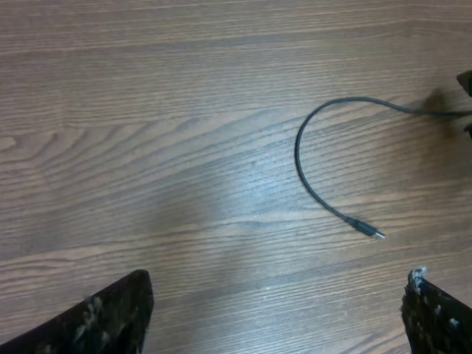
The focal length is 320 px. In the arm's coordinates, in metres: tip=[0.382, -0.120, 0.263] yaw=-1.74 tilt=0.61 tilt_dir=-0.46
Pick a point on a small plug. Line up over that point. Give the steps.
Small plug: at (358, 225)
Going straight down, the gripper lands at: (233, 237)
Gap right in the picture ~ 0.146 m
Gap up in the picture ~ 0.014 m
Picture right, in the arm's axes = (cos(yaw), sin(yaw)) = (cos(-1.74), sin(-1.74)) = (-0.168, -0.986)
Picture up, in the arm's axes = (-sin(yaw), cos(yaw)) = (0.986, -0.168)
Move = gap right * picture right + gap up * picture up = 0.146 * (-0.168, -0.986) + 0.014 * (0.986, -0.168) = (-0.011, -0.146) m
Target = tip + move = (0.382, -0.120) + (-0.011, -0.146) = (0.371, -0.266) m
Distance to move = sqrt((-0.011)**2 + (-0.146)**2) = 0.146 m
Lined up to begin with (within 0.02 m)? 0.146 >= 0.02, so no
